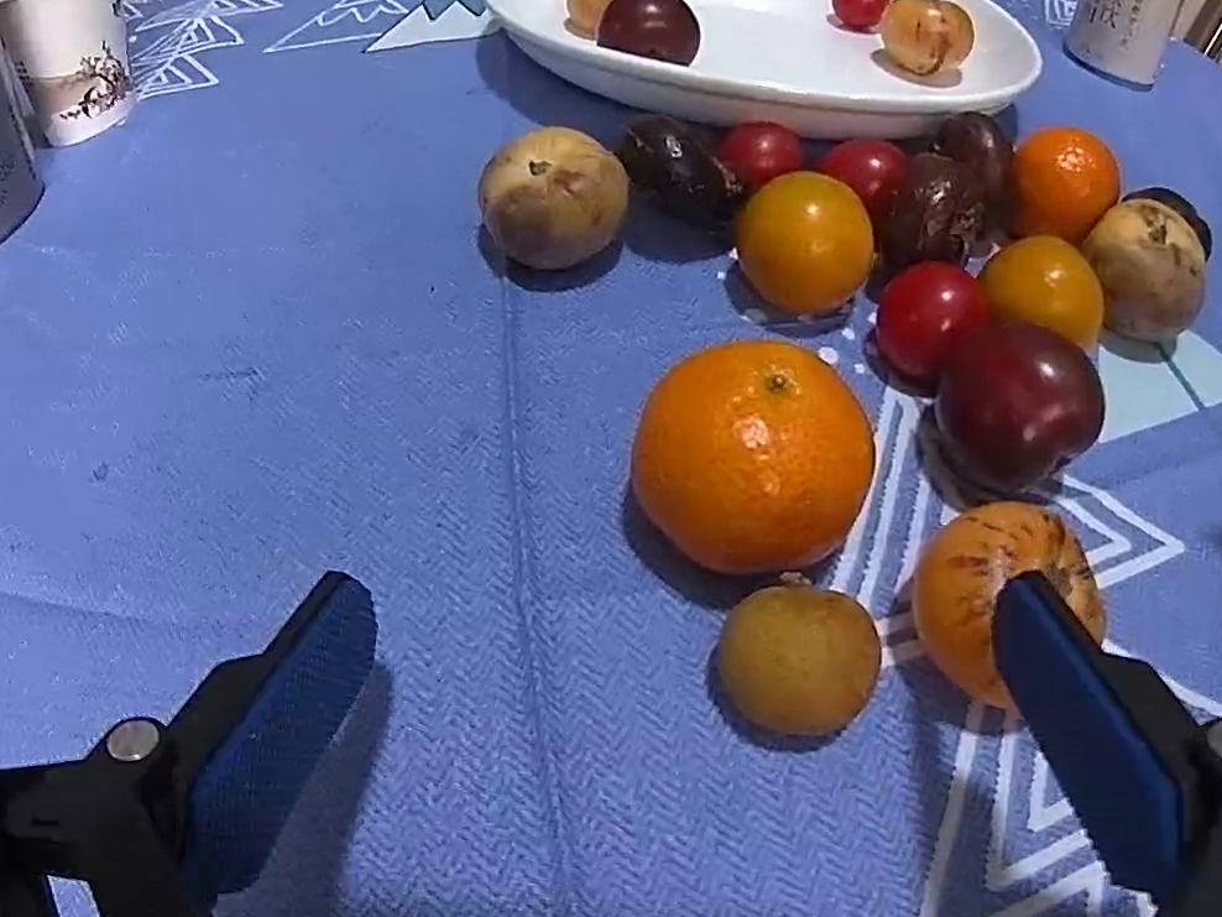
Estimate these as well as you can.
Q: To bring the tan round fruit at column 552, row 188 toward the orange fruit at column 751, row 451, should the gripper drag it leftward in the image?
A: no
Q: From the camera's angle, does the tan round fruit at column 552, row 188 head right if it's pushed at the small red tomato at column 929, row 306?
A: yes
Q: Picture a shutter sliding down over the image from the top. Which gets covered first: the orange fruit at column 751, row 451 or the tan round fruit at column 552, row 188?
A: the tan round fruit
